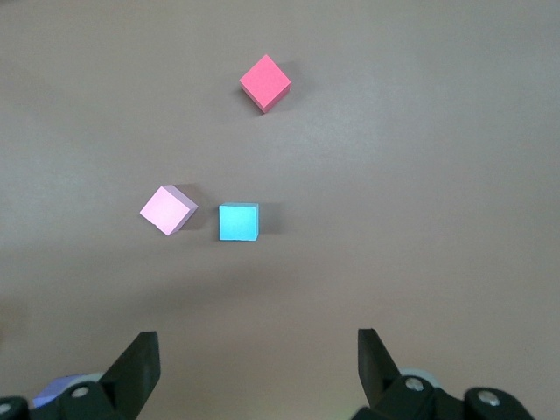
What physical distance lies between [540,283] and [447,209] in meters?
0.23

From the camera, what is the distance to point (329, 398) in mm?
668

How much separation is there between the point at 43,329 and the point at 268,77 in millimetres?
637

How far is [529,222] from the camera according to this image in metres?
0.62

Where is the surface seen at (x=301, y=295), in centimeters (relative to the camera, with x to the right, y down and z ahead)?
(3.7, 15.9, 64.3)

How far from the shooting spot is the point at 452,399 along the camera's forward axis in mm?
105

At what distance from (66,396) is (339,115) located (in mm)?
574

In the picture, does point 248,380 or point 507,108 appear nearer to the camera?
point 507,108

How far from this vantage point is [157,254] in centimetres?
63.5

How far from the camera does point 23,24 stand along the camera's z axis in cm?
58.5

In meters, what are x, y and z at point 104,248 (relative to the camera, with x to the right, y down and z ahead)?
(-0.334, 0.071, 0.633)

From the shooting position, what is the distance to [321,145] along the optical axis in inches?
23.94

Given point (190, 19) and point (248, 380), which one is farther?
point (248, 380)

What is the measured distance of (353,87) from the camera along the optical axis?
59.5 centimetres

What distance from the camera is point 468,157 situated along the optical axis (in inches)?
23.94

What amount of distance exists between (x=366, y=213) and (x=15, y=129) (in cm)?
65.5

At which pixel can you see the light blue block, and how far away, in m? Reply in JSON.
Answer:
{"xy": [238, 221], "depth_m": 0.567}

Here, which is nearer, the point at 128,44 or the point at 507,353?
the point at 128,44
